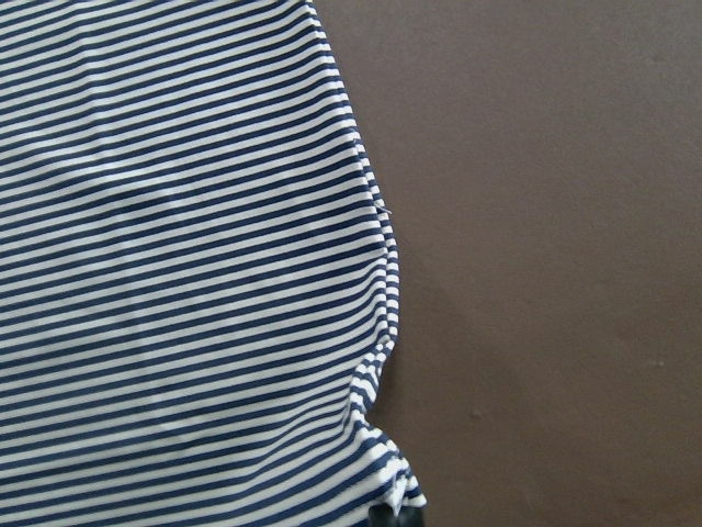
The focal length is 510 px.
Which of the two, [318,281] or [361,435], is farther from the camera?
[318,281]

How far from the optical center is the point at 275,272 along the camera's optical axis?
218 mm

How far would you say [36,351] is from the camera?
0.223 meters

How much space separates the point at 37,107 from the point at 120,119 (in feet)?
0.142

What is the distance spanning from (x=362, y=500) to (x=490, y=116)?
16.1 cm

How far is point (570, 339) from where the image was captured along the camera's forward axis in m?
0.207

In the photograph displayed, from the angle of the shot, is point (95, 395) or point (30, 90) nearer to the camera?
point (95, 395)

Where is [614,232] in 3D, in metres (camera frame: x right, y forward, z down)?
(0.109, 0.210, -0.012)

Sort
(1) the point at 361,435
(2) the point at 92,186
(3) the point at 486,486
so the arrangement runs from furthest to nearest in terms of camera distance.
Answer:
1. (2) the point at 92,186
2. (3) the point at 486,486
3. (1) the point at 361,435

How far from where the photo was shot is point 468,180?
0.714 ft

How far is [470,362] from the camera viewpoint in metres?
0.209

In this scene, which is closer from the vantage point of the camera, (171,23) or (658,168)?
(658,168)

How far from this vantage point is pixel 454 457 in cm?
20.6

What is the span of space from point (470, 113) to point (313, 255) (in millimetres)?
92

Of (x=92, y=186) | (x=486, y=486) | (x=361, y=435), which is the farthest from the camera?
(x=92, y=186)

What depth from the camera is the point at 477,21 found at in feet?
0.738

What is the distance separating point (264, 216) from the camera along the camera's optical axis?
0.223 meters

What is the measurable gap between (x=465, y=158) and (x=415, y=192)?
26 millimetres

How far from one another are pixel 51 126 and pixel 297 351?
0.524 feet

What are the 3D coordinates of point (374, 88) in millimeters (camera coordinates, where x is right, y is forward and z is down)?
(10, 226, -77)

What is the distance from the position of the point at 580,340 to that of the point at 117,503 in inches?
7.97

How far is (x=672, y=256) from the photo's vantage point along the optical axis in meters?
0.207

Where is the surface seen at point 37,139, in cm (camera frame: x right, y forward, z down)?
(-14.8, 23.8, -5.7)
